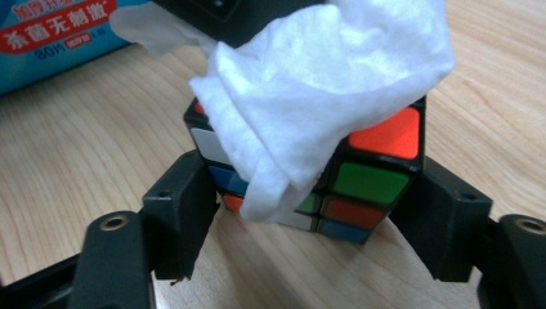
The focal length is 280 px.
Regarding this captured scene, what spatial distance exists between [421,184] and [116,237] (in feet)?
0.240

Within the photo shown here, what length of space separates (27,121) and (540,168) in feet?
0.794

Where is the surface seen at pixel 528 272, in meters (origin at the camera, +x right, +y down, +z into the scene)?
(0.044, 0.020, 0.047)

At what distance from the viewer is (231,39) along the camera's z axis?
60mm

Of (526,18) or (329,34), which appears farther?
(526,18)

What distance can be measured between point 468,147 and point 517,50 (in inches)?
3.28

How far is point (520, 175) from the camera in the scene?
11.6 centimetres

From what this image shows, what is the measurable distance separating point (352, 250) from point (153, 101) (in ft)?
0.396

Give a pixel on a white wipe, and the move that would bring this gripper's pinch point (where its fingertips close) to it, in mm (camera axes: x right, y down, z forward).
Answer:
(321, 76), offset (0, -23, -61)

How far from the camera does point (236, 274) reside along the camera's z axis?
0.326 ft

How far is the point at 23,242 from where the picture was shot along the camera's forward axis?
0.109 m

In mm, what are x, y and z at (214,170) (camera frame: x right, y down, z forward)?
(-16, 4, 80)

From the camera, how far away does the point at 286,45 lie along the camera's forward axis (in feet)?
0.175

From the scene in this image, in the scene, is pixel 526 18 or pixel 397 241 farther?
pixel 526 18

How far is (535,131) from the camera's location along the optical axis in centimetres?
12.8

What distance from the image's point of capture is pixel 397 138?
0.198 feet

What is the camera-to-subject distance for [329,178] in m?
0.065

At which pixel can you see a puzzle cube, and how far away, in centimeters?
(361, 187), 6.5 centimeters

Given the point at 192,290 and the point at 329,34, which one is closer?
the point at 329,34
